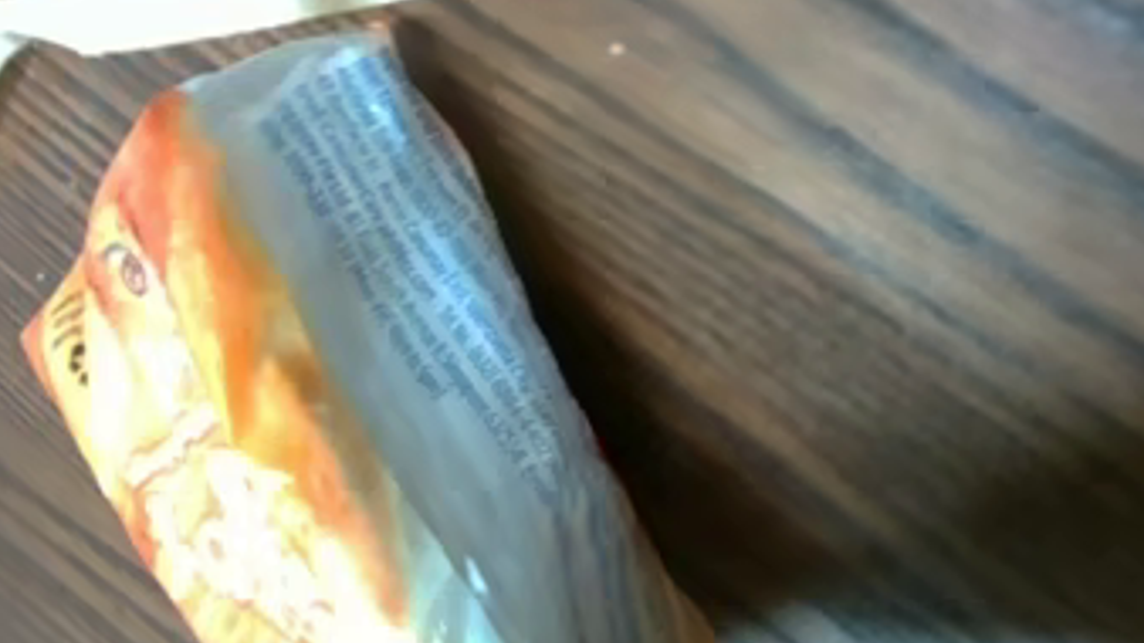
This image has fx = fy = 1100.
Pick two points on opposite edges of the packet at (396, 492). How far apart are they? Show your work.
Real span ~ 4.1 cm
Edge pixels: (183, 610), (569, 398)
Span in pixels = sqrt((569 - 183)**2 + (610 - 398)**2) = 440 px
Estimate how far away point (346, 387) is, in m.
0.087
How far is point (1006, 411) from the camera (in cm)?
8.4
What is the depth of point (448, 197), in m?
0.098
